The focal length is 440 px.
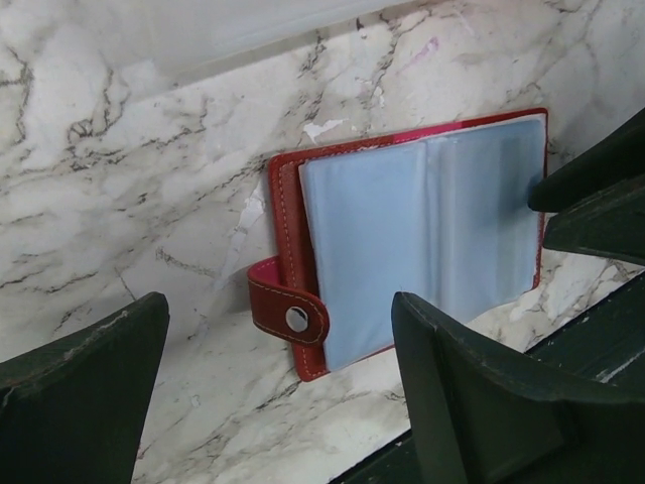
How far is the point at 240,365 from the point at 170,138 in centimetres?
9.9

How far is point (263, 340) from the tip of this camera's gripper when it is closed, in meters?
0.049

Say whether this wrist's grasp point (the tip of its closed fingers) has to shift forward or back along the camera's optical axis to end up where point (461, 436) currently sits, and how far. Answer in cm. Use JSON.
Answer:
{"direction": "back", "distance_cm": 5.9}

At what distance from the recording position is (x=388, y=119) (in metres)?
0.195

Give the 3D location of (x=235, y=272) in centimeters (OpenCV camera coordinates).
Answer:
(-3.6, 1.3, 17.7)

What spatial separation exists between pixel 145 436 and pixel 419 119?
0.182 m

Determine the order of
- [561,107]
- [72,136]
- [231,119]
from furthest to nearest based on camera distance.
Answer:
[561,107] → [231,119] → [72,136]

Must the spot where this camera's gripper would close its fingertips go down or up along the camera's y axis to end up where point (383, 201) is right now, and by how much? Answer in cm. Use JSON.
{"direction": "up", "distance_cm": 3.8}

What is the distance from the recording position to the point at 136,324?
0.380ft

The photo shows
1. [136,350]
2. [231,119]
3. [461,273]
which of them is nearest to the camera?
[136,350]

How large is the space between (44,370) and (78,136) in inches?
3.54

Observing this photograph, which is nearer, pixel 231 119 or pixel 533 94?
pixel 231 119

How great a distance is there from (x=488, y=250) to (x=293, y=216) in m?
0.113

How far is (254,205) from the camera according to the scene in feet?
0.573

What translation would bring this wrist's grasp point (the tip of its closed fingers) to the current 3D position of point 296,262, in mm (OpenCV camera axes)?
(3, -12, 32)

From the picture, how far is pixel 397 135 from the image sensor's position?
0.195m

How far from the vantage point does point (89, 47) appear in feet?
0.445

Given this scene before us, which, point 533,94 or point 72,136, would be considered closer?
point 72,136

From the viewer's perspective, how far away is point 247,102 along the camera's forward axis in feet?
0.537

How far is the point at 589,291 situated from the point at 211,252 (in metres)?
0.260

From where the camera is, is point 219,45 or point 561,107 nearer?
point 219,45

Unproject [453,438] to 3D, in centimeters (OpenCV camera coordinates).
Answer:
(2.8, 4.2, 9.5)

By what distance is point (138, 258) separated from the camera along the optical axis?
158 millimetres

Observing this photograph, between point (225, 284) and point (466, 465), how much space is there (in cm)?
11.5

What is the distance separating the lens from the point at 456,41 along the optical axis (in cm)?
20.2

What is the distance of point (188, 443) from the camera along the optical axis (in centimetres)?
18.6

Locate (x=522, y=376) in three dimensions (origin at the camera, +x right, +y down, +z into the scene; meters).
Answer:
(0.036, 0.024, 0.079)
